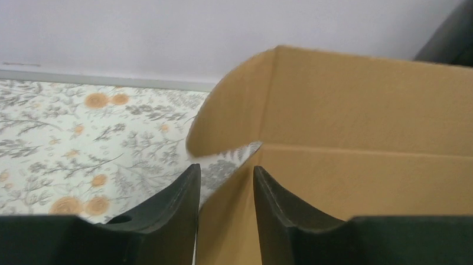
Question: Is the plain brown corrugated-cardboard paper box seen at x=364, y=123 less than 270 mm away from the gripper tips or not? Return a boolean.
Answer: True

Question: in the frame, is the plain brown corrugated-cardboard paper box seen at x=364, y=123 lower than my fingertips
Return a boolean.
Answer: False

